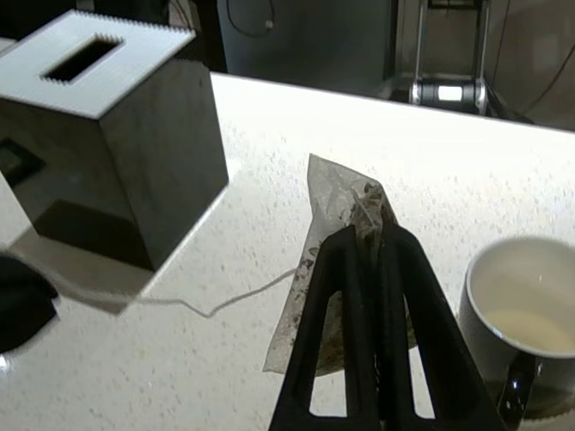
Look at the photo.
Which side of the image would the cup move toward on its way to the black tissue box at (98, 132), the left or the right? left
Would the black tissue box at (98, 132) be narrow enough for fingers opened to 10 centimeters? No.
The cup stays where it is. Does the black tissue box at (98, 132) need to move up or down in the image to get there? down
